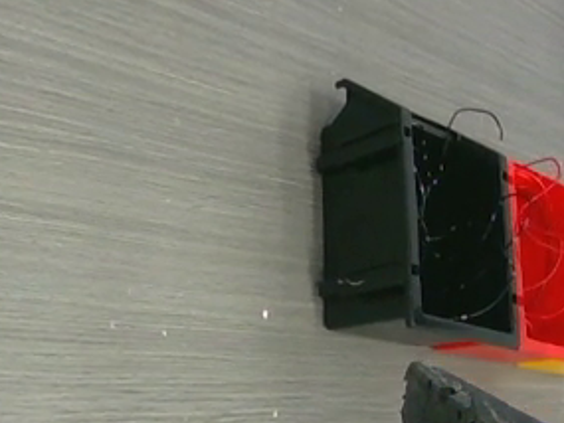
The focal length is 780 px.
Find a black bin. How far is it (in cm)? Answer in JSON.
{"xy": [392, 192], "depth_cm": 48.2}
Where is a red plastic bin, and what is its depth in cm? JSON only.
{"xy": [559, 303], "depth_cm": 61.1}
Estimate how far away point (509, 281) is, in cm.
52.5
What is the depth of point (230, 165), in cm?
48.9
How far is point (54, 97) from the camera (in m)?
0.416
